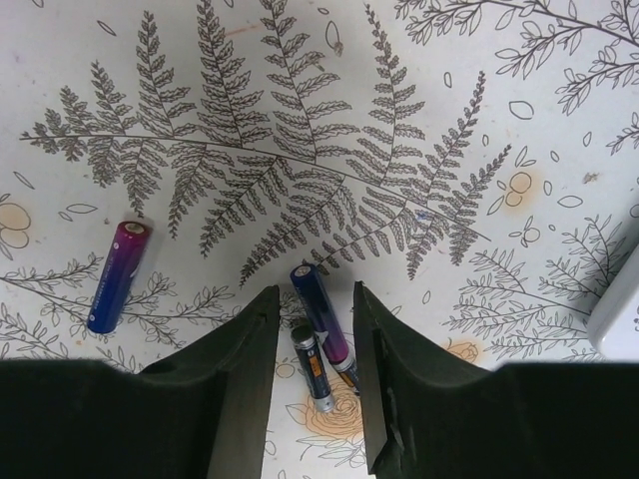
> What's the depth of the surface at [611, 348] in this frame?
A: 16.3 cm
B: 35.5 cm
A
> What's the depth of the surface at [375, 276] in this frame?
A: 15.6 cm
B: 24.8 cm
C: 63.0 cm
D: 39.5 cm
A
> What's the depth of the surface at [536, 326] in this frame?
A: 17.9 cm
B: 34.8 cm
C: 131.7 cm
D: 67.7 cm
A
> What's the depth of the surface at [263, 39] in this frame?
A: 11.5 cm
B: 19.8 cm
A
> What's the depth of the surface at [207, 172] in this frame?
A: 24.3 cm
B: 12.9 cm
B
